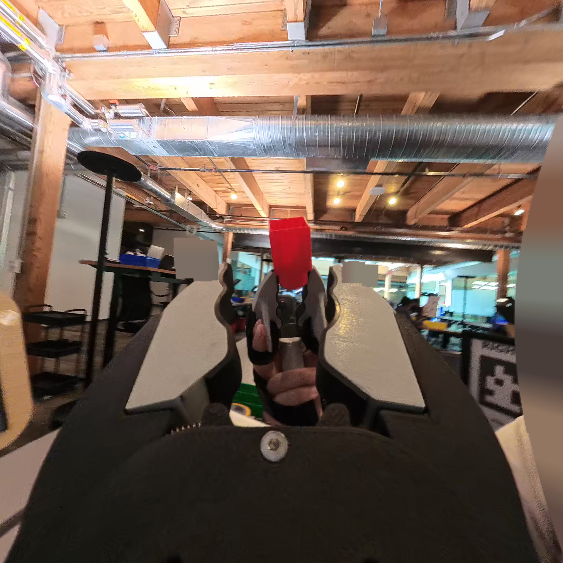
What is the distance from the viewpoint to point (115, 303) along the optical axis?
235.2 centimetres

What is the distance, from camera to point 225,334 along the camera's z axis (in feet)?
0.265

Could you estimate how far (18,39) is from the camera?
6.048 feet

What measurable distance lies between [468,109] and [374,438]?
13.326ft

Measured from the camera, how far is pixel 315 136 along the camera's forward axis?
232.9 cm

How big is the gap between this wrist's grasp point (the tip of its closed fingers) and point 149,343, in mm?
84

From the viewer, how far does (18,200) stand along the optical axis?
11.586ft

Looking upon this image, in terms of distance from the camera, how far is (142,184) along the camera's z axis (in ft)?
13.445

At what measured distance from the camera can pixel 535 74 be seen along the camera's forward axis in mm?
1768

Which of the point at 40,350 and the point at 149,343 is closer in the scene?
the point at 149,343

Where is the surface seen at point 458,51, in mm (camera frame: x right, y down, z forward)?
(1335, -1733, 1779)

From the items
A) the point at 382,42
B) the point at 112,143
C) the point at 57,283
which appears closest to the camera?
the point at 382,42

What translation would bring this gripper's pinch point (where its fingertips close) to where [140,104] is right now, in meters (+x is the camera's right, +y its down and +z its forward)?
(-1.470, -1.833, 2.318)

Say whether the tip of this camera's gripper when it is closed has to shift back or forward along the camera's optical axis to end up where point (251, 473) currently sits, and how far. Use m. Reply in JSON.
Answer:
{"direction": "back", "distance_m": 0.099}

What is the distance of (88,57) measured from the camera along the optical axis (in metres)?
2.217

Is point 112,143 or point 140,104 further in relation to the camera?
point 112,143

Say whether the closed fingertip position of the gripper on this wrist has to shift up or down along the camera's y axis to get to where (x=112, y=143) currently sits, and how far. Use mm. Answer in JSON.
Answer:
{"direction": "up", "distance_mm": 1627}

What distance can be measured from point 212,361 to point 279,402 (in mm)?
188

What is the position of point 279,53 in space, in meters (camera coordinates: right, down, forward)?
(-0.021, -1.909, 1.980)

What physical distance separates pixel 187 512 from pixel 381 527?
33 mm

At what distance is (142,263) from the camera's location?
91.14 inches

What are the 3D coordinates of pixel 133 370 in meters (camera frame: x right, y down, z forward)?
(-0.043, 0.026, 0.068)

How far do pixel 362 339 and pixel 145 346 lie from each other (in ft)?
0.234

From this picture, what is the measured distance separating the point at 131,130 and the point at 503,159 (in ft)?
12.363

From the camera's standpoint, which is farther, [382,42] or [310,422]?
[382,42]

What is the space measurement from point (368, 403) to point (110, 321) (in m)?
2.869

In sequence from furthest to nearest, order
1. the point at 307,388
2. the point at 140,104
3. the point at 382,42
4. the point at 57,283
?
the point at 57,283
the point at 140,104
the point at 382,42
the point at 307,388
